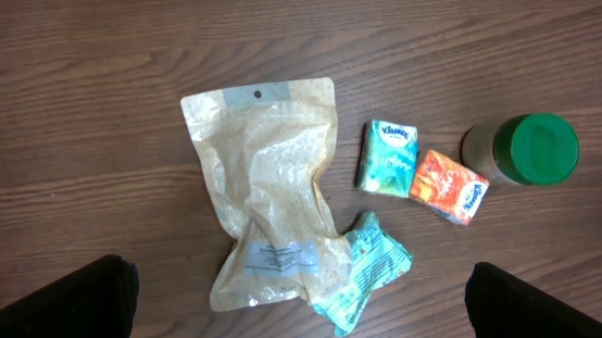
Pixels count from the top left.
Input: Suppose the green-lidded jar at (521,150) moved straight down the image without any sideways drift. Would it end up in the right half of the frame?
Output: Yes.
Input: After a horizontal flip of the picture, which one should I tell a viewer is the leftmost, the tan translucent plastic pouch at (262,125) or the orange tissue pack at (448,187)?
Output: The orange tissue pack.
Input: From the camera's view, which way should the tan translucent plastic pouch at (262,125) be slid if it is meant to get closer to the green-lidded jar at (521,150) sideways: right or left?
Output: Right.
